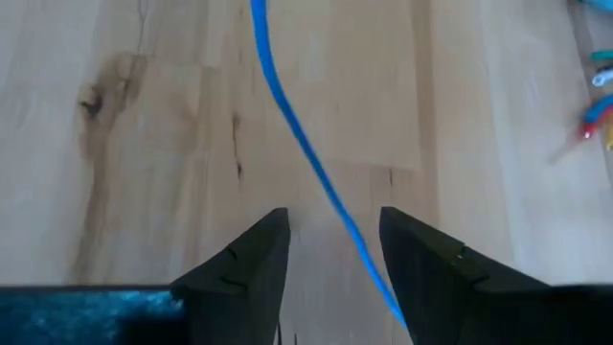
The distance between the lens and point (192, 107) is 0.11 meters.
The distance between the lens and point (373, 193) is 0.12 meters.
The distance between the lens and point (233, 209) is 0.11 meters.
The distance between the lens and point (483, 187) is 0.14 meters.
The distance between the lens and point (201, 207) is 0.11 meters.
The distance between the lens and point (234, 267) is 0.06 meters.
